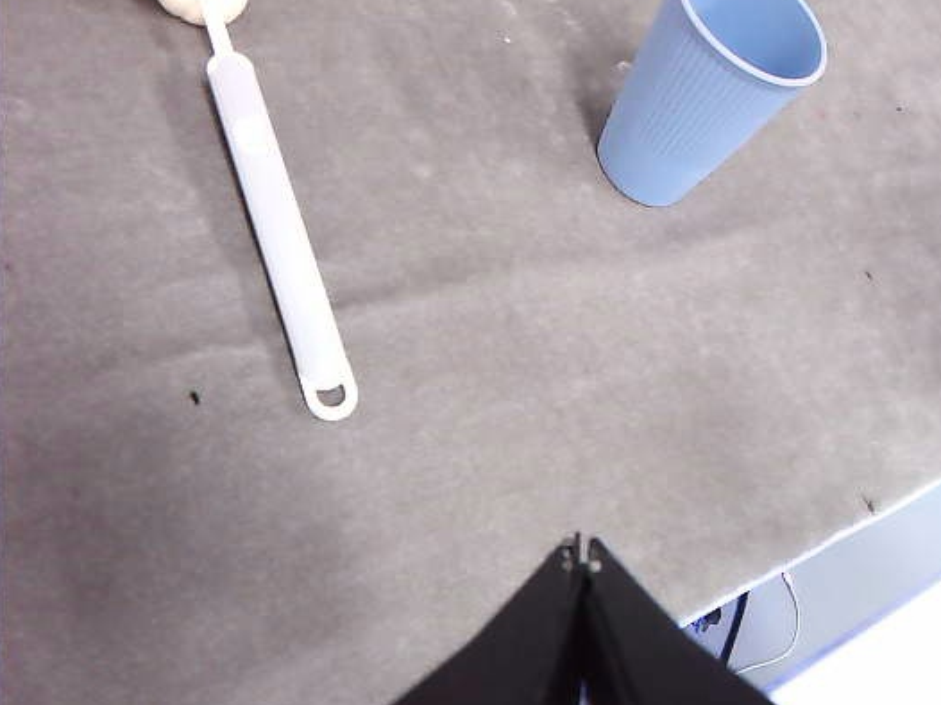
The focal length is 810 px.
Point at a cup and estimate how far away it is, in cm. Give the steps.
Pixel: (743, 33)
Edge pixels: (651, 27), (748, 138)
Size in pixels = sqrt((748 - 651)^2 + (138 - 27)^2) = 147 px
True size ≈ 6.8 cm
Distance from the camera = focal length * true size / size in pixels = 810 * 6.8 / 147 = 37.5 cm
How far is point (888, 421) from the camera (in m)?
0.458
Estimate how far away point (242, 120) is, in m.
0.334
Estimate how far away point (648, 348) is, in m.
0.404
